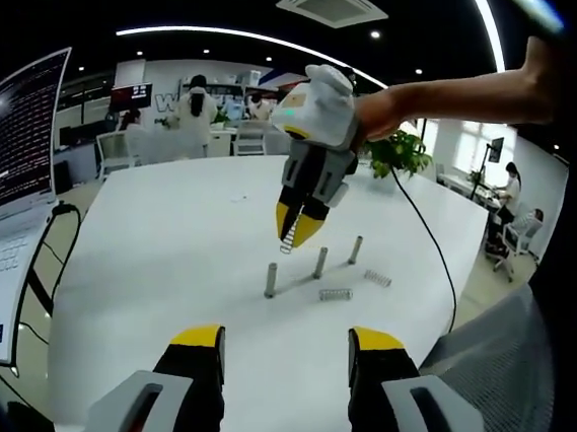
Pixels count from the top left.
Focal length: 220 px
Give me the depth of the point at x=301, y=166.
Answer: 25.3 cm.
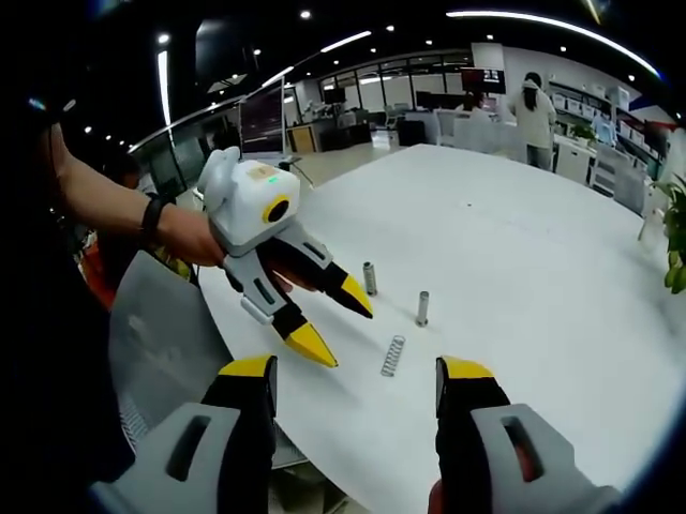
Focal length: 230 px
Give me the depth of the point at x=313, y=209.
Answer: 61.9 cm.
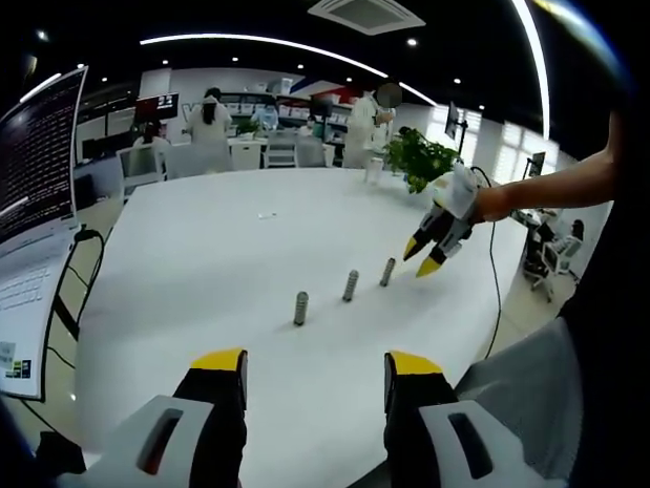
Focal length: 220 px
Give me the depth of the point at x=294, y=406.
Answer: 19.5 cm.
